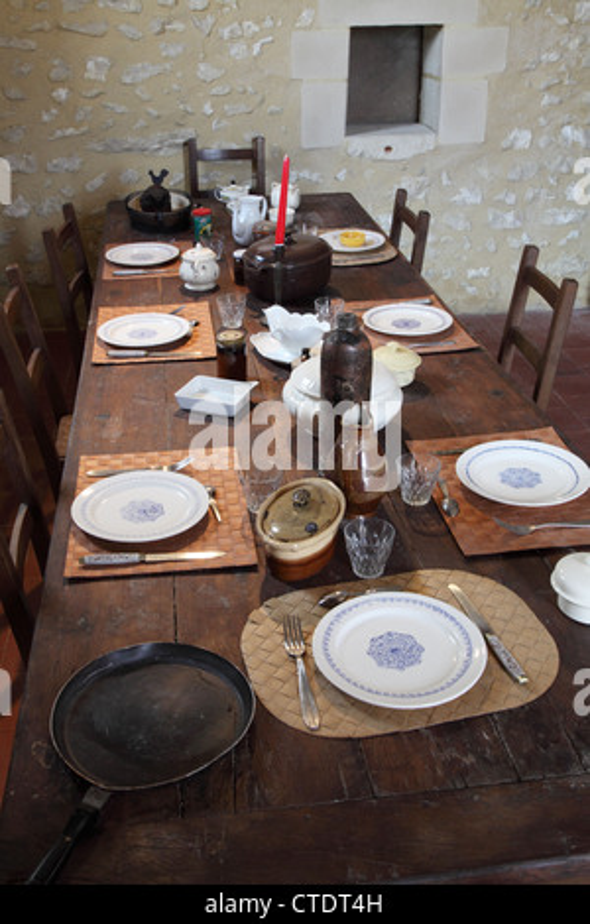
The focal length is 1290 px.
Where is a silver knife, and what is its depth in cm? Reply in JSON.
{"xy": [146, 557], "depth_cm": 199.8}
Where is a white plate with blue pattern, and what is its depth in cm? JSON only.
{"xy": [400, 649], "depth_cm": 180.9}
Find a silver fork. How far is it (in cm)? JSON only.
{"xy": [301, 673], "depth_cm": 177.7}
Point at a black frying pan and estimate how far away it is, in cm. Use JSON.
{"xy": [142, 726], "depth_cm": 173.4}
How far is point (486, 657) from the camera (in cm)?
177.0
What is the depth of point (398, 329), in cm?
281.6
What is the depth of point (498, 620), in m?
1.870
